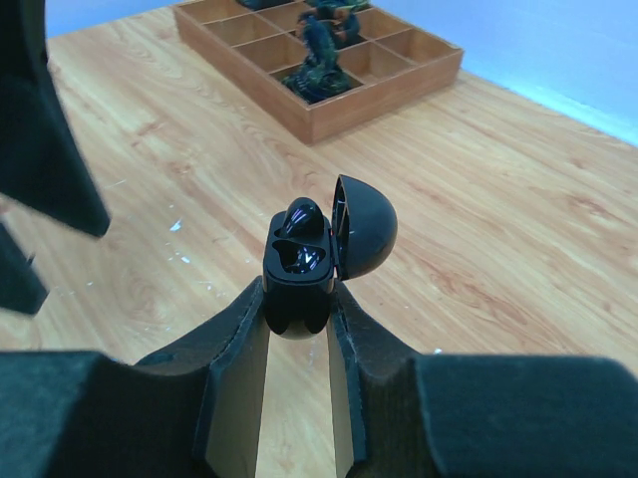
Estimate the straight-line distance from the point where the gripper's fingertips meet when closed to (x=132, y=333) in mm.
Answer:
205

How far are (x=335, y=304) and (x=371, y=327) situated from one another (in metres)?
0.020

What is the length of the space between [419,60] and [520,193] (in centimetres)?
27.5

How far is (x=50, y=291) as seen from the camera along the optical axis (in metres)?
0.315

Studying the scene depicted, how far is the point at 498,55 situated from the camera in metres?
0.561

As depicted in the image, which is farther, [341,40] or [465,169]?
[341,40]

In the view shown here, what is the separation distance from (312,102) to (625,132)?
1.326ft

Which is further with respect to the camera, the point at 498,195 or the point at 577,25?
the point at 577,25

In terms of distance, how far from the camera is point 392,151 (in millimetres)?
447

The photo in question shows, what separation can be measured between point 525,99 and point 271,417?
1.725ft

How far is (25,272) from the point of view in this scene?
129 mm

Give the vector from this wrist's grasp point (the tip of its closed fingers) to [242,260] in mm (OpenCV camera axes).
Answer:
(-58, 2, 193)

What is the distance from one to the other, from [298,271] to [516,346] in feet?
0.854

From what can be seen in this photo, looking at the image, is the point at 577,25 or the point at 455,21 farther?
the point at 455,21

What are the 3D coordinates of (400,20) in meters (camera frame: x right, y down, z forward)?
(0.125, -0.321, 0.571)

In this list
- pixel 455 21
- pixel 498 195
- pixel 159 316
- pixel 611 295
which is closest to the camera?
pixel 159 316

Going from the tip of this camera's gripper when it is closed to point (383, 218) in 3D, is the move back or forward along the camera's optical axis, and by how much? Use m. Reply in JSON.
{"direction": "back", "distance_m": 0.041}

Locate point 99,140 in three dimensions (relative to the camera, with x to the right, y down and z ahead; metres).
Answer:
(-0.250, -0.110, 0.444)

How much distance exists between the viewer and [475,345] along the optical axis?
0.297 m

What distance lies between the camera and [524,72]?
548mm

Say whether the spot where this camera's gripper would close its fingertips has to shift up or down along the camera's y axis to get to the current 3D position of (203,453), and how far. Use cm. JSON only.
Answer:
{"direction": "down", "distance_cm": 1.7}

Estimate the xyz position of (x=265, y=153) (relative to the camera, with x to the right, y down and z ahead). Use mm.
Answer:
(-57, -93, 438)

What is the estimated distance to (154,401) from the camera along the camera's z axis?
0.047m

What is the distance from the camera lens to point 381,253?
0.105 m

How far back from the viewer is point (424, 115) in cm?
49.8

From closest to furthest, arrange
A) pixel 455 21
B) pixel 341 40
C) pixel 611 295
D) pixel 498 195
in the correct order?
1. pixel 611 295
2. pixel 498 195
3. pixel 341 40
4. pixel 455 21

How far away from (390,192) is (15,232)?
36.0 cm
